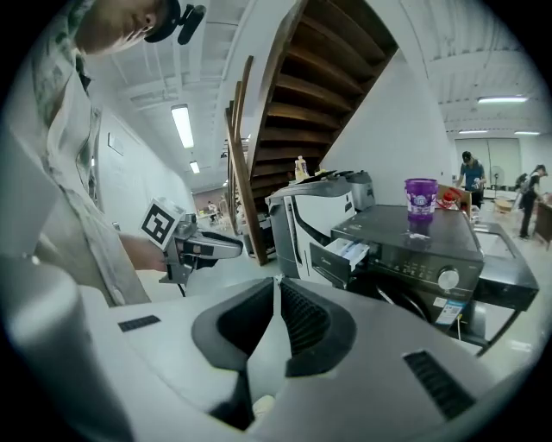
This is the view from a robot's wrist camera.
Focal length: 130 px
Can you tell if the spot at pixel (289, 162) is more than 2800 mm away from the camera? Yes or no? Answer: no
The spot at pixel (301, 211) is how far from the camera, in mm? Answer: Close to 942 mm.
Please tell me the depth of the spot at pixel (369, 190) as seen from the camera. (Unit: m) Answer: Depth: 1.330 m.
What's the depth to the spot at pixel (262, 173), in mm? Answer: 1838 mm, roughly.
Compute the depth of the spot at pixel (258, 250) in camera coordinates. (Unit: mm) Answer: Roughly 1963 mm.
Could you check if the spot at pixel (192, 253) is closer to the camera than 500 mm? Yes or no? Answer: yes
